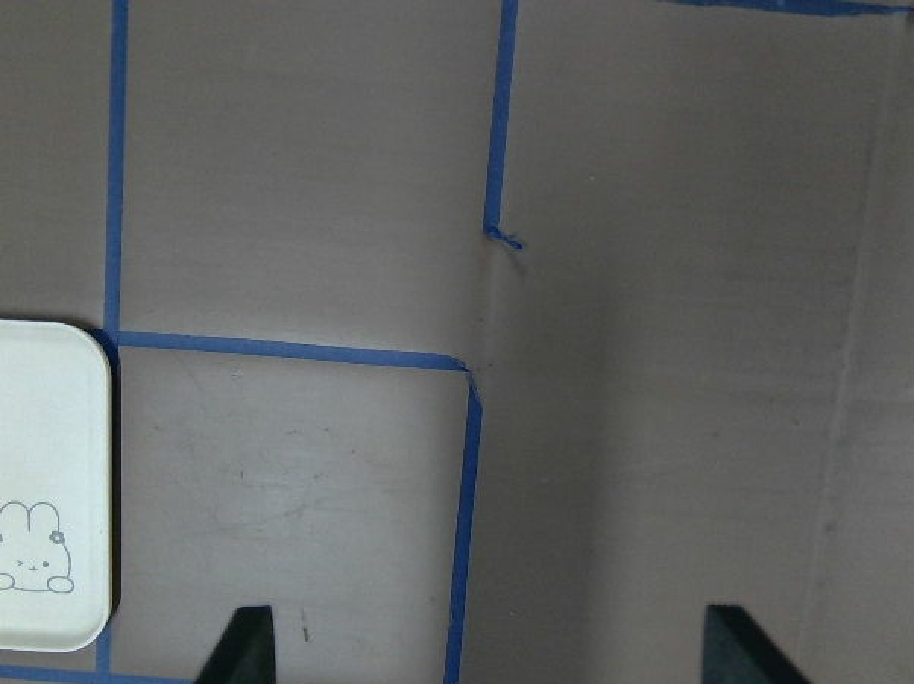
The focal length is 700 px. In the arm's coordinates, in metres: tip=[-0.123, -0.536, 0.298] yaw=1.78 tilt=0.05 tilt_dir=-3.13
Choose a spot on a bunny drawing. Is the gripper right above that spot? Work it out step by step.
Bunny drawing: pixel (31, 546)
Where the gripper would land: (459, 422)
Gap right in the image: about -0.290 m
Gap up in the image: about -0.081 m
Image right, in the arm's axes = (cos(yaw), sin(yaw)) = (cos(1.78), sin(1.78)) = (-0.208, 0.978)
Image up, in the arm's axes = (-sin(yaw), cos(yaw)) = (-0.978, -0.208)
Move = gap right * image right + gap up * image up = -0.290 * (-0.208, 0.978) + (-0.081) * (-0.978, -0.208) = (0.140, -0.267) m
Goal = tip + move = (-0.123, -0.536) + (0.140, -0.267) = (0.017, -0.803) m
Length of the move = sqrt(0.140^2 + (-0.267)^2) = 0.301 m
Lined up (within 0.02 m)? 0.301 >= 0.02, so no
